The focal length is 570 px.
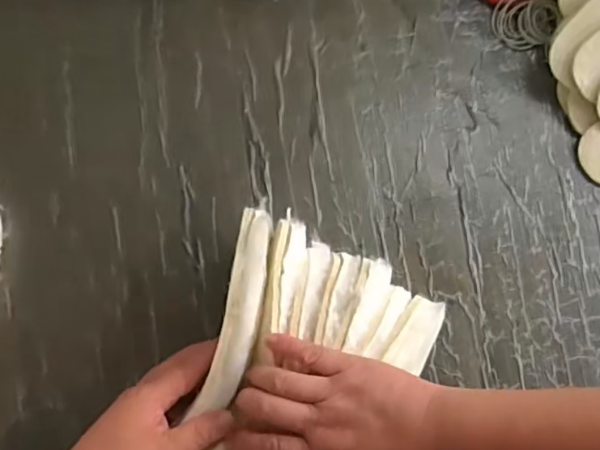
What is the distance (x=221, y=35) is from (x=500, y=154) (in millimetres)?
283

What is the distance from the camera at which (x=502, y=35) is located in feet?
1.781

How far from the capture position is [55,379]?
1.633ft

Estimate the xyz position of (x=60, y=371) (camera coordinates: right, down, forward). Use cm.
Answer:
(-19.5, 12.3, 49.9)

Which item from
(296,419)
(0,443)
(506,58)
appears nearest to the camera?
(296,419)

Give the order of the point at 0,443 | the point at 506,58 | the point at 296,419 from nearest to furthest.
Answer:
the point at 296,419
the point at 0,443
the point at 506,58

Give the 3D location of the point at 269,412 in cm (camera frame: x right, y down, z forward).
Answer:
(-1.9, 12.4, 37.5)

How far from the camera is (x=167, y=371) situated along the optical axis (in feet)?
1.392

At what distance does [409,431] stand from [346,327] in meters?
0.089

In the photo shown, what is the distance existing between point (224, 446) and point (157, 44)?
35.6 cm

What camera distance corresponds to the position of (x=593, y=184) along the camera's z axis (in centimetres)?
51.6

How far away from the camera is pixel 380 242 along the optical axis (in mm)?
514

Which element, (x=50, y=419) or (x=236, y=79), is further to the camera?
(x=236, y=79)

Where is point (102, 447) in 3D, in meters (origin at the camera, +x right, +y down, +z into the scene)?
(-0.125, 0.144, 0.381)

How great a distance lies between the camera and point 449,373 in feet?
1.600

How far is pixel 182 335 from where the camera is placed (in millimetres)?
503

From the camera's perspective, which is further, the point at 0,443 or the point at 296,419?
the point at 0,443

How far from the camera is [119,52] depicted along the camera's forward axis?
546 mm

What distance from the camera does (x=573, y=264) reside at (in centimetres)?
50.5

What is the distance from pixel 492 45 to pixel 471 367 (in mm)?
309

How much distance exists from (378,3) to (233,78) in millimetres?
157

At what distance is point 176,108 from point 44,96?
0.367 feet
